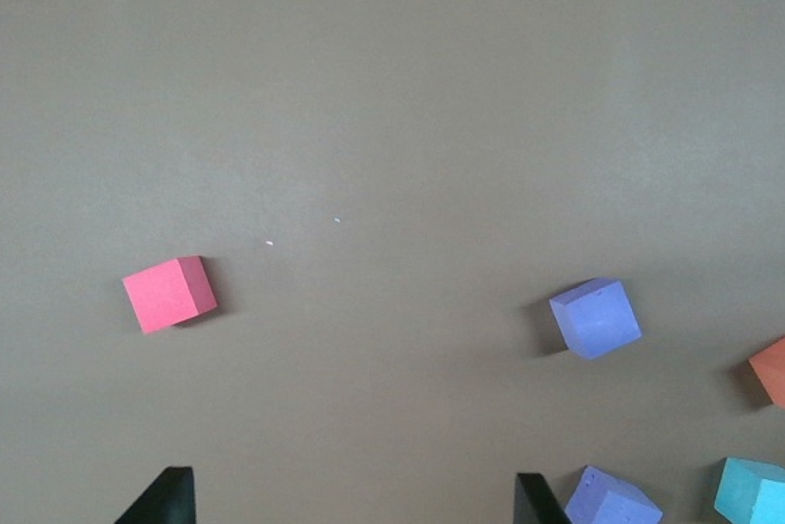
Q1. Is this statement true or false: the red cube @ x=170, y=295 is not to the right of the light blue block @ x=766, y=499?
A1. True

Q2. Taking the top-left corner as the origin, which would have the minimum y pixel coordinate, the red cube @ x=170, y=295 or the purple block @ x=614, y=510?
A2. The red cube

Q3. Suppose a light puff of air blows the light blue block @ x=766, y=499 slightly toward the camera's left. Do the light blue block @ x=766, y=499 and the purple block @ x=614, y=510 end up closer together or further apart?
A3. Closer together

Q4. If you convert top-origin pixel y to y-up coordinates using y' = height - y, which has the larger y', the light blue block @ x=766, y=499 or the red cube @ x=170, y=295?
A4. The red cube

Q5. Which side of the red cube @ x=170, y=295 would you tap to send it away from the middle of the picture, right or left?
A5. Right

